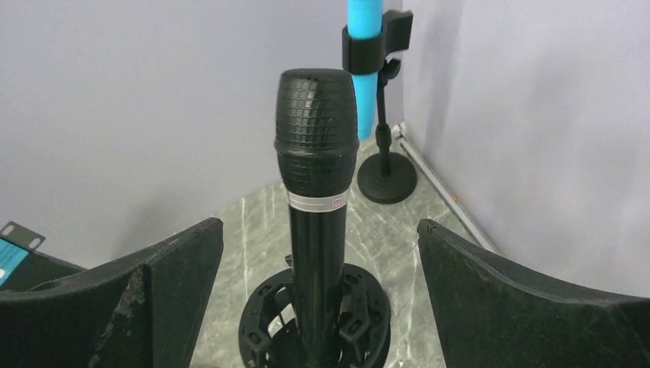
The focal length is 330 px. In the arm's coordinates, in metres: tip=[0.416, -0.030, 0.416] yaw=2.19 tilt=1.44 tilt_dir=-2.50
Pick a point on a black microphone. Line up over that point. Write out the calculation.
Black microphone: pixel (316, 141)
Going straight down, the gripper lands at: (345, 272)
Gap right in the image ≈ 0.003 m
Gap up in the image ≈ 0.033 m
Image right, in the arm's axes = (cos(yaw), sin(yaw)) = (cos(2.19), sin(2.19)) = (-0.580, 0.814)
Image up, in the arm's axes = (-sin(yaw), cos(yaw)) = (-0.814, -0.580)
Move = gap right × image right + gap up × image up = 0.003 × (-0.580, 0.814) + 0.033 × (-0.814, -0.580) = (-0.029, -0.017) m
New position = tip + move = (0.416, -0.030) + (-0.029, -0.017) = (0.387, -0.047) m
Length of the move = √((-0.029)² + (-0.017)²) = 0.034 m
Lined up before moving (within 0.02 m)? 0.034 ≥ 0.02, so no
